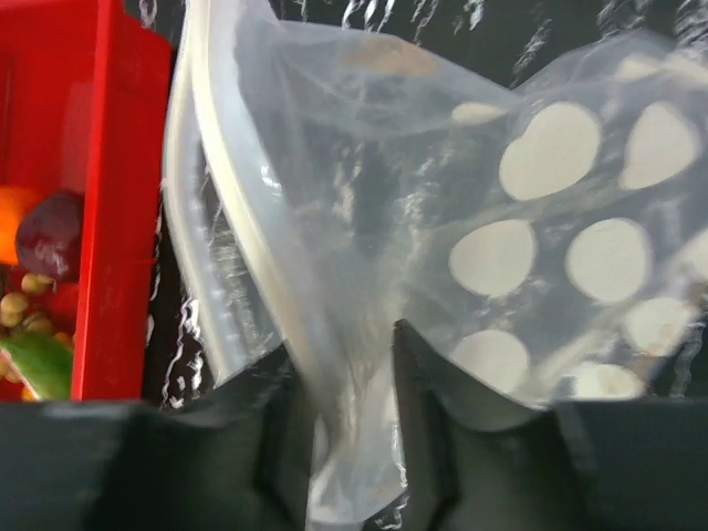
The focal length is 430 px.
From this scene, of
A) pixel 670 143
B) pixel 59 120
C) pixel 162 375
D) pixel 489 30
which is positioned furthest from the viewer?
pixel 59 120

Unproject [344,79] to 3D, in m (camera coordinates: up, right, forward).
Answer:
(0.143, -0.010, 0.324)

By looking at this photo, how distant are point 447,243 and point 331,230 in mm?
88

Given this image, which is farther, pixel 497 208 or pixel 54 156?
pixel 54 156

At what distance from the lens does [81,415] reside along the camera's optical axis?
0.033 meters

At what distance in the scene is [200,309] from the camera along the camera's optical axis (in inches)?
15.36

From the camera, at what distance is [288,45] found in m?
0.343

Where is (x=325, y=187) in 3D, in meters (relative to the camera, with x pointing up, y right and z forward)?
(0.063, -0.025, 0.331)

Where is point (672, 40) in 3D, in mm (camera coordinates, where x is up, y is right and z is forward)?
(132, 180, 247)

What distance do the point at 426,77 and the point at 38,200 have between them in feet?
1.247

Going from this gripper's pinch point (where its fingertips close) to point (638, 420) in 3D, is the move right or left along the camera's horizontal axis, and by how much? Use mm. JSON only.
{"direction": "right", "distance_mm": 24}

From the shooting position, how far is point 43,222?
15.17 inches

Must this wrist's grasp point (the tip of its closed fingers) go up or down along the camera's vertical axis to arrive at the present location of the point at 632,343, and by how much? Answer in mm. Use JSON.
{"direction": "down", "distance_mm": 24}

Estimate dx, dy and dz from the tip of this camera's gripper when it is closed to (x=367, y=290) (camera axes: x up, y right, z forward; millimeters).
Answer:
(4, 9, 172)

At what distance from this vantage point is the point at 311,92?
33.5 centimetres

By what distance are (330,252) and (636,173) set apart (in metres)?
0.205

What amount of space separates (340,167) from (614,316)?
0.689ft

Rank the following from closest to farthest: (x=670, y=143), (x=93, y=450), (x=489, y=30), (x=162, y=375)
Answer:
(x=93, y=450) → (x=670, y=143) → (x=489, y=30) → (x=162, y=375)

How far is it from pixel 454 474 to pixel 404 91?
297 mm

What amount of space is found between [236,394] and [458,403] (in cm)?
4.2

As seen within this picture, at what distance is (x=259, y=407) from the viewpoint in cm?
7.5

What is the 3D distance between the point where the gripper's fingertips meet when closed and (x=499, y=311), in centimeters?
16.6

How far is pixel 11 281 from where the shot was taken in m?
0.475

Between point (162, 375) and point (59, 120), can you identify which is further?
point (59, 120)

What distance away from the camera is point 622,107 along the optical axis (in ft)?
0.839

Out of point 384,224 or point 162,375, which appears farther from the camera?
point 162,375

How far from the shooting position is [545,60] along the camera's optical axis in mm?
273
